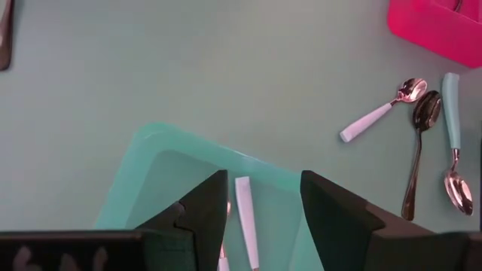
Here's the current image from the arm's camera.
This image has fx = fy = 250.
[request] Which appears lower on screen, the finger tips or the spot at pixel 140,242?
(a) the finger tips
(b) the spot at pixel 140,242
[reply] b
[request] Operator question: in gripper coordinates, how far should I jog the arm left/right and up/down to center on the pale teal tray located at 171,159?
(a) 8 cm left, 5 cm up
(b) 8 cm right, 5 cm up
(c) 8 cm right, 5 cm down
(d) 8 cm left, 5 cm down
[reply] d
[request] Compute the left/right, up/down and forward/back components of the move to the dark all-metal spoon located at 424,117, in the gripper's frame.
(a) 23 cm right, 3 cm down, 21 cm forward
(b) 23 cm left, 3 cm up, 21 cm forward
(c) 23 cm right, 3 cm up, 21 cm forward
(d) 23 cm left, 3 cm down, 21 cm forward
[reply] a
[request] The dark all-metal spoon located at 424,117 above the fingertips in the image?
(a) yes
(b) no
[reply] a
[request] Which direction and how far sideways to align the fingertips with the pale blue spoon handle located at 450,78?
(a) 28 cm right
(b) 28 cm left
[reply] a
